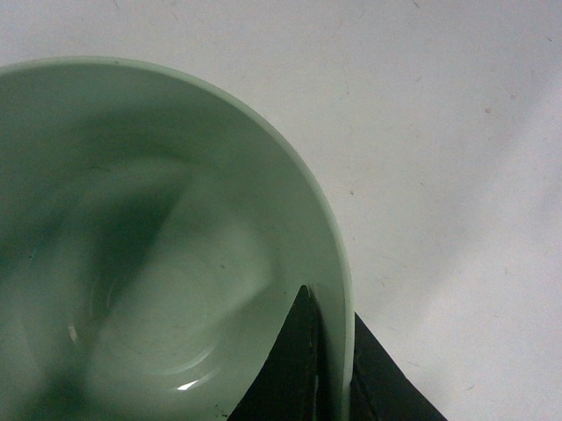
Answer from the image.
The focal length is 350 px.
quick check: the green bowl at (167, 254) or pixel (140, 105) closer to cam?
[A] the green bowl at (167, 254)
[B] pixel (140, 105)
B

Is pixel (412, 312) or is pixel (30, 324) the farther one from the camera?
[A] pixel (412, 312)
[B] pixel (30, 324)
A

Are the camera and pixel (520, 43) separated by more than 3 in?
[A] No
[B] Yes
B

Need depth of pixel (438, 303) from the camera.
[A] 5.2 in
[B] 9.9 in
A

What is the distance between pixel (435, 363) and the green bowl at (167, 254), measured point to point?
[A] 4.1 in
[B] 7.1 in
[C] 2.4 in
A

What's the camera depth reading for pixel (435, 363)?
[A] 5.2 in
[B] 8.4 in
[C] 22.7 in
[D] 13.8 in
A

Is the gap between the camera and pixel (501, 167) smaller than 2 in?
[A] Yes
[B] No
B

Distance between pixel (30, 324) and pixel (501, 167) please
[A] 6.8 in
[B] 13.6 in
A

